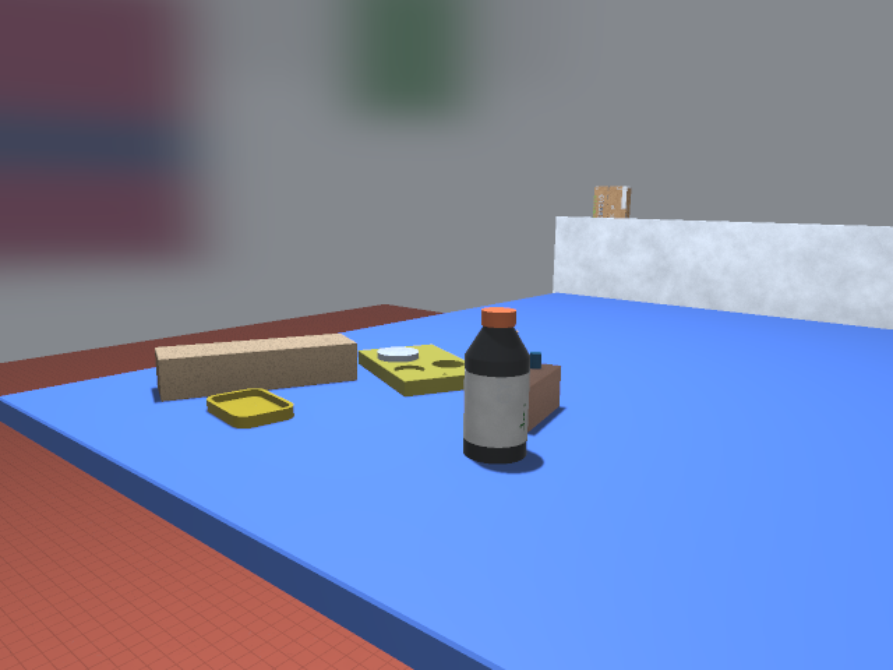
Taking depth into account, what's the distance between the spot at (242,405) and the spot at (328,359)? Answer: about 13.2 cm
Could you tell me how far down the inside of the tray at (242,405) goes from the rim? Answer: about 0.8 cm
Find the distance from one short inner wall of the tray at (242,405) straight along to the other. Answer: about 8.2 cm
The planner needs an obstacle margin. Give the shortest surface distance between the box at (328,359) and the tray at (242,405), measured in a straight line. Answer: about 2.9 cm
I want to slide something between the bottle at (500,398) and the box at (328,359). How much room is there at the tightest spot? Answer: about 25.3 cm
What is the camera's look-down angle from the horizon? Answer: about 11°
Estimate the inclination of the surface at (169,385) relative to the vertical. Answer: about 0°
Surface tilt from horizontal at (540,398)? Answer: about 90°
